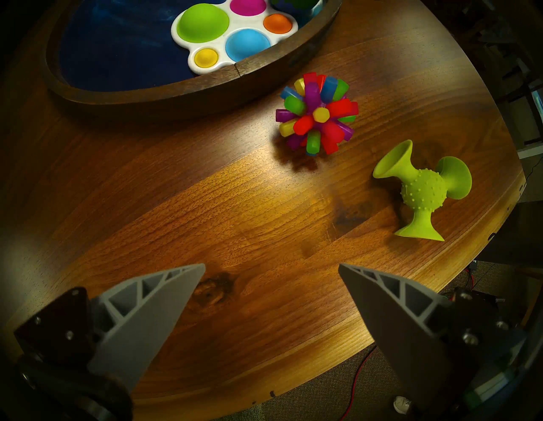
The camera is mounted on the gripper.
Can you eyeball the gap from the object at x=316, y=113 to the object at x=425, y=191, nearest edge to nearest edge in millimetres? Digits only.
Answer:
49
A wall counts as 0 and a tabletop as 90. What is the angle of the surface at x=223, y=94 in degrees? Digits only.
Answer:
3
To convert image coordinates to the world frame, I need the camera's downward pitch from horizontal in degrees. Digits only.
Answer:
84
